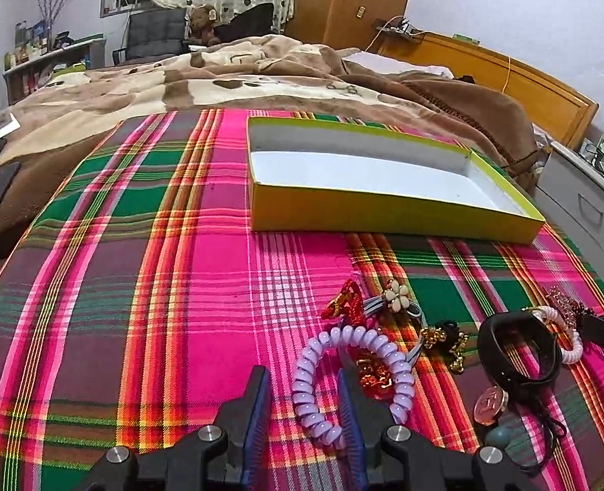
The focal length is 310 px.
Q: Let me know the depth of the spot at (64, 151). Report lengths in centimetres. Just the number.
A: 40.9
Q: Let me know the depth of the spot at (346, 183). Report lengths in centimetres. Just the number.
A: 26.8
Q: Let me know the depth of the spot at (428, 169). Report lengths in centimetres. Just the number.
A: 33.5
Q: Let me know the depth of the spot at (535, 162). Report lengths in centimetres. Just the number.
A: 73.1
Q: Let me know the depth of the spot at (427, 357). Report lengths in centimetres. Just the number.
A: 14.2
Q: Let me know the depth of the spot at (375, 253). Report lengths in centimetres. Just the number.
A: 19.9
